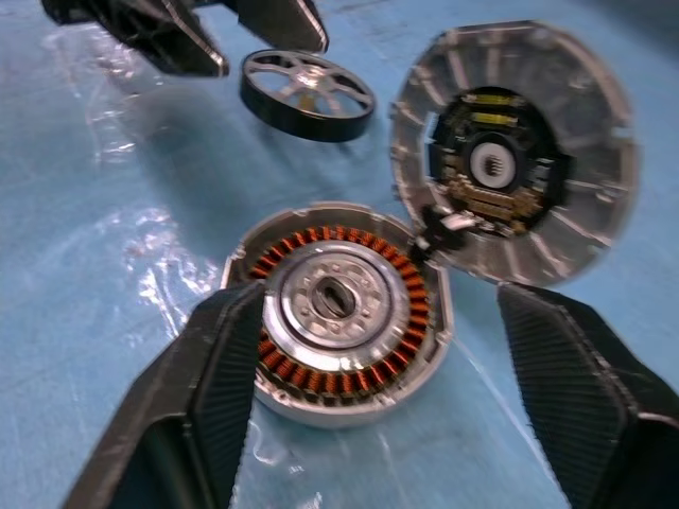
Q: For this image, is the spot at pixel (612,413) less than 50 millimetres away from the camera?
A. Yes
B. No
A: B.
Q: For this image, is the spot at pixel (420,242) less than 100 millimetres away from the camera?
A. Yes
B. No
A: B.
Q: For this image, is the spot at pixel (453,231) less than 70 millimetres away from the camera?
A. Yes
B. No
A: B.
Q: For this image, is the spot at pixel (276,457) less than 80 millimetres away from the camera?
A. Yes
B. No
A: B.
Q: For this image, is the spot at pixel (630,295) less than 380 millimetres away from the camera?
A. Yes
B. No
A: A.
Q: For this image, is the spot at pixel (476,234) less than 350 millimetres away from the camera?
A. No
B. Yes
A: B.
